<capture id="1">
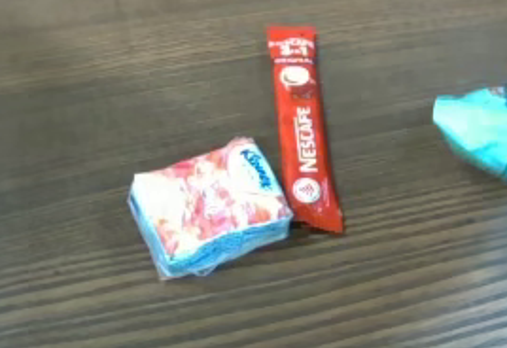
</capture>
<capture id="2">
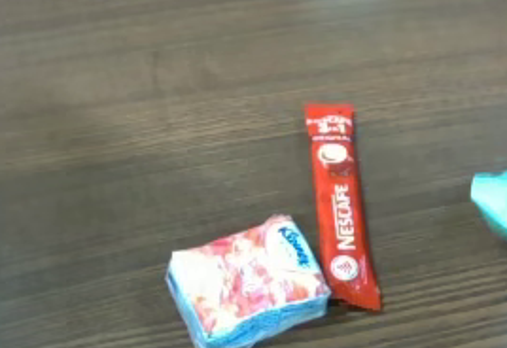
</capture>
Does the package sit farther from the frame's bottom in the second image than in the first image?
no

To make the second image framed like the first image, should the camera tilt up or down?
down

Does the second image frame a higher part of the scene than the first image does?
yes

